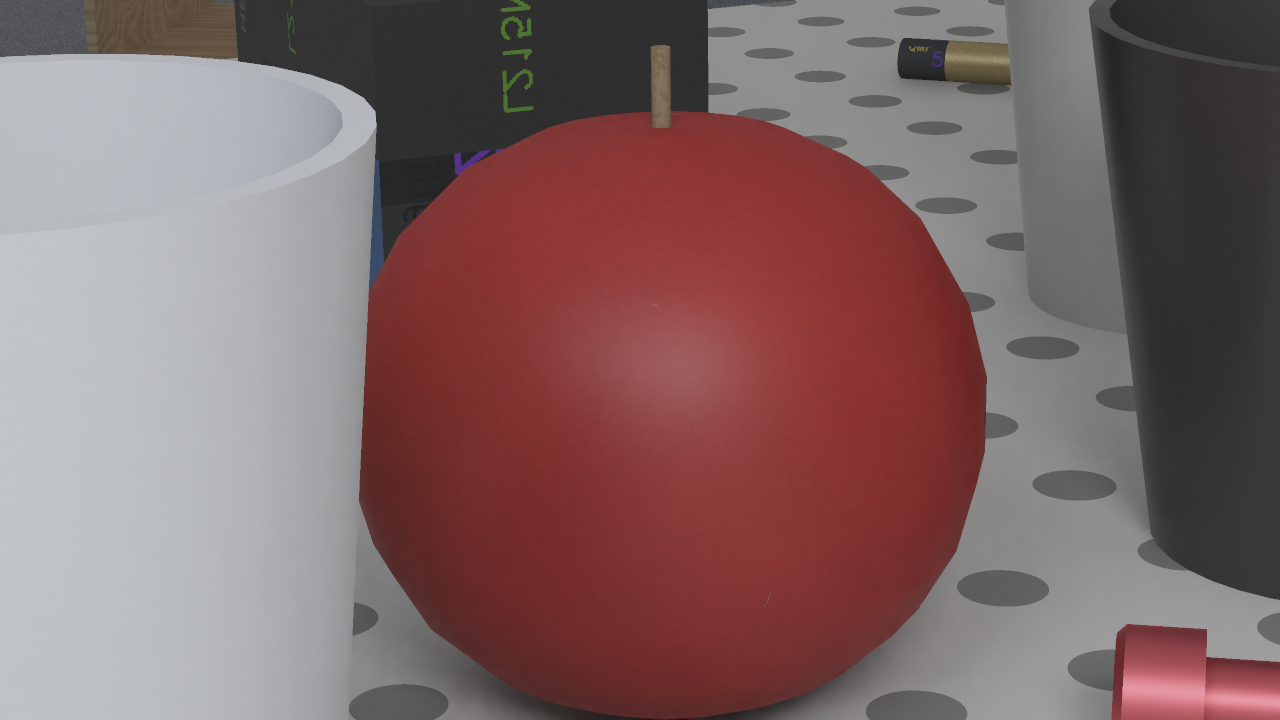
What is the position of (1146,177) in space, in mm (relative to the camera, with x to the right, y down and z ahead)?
(71, -26, 388)

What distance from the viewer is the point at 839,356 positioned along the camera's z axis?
32.9 centimetres

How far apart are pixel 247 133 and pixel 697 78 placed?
9.90 inches

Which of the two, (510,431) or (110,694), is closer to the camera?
(110,694)

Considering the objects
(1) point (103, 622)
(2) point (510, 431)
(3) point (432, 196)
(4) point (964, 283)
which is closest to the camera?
(1) point (103, 622)

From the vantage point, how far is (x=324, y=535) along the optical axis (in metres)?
0.244

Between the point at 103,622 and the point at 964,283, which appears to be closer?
the point at 103,622

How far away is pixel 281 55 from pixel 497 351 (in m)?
0.247

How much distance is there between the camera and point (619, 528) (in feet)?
1.069

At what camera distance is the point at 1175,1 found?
42.4 centimetres

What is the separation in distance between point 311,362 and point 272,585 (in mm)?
20

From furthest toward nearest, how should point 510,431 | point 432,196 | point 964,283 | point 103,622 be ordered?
1. point 964,283
2. point 432,196
3. point 510,431
4. point 103,622

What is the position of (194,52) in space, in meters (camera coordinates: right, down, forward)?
(-0.315, -0.218, 1.956)

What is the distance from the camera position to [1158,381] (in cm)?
40.2

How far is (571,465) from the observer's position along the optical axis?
325 millimetres

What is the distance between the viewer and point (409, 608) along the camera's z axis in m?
0.401

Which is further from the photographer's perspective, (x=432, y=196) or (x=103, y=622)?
(x=432, y=196)

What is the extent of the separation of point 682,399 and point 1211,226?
0.096m

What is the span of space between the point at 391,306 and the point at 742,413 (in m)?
0.050

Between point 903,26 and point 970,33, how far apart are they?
2.1 cm

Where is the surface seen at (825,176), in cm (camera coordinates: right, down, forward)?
(2.3, -2.3, 34.6)

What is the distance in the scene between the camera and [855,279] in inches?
13.16

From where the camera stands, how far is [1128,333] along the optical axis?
41.2 centimetres
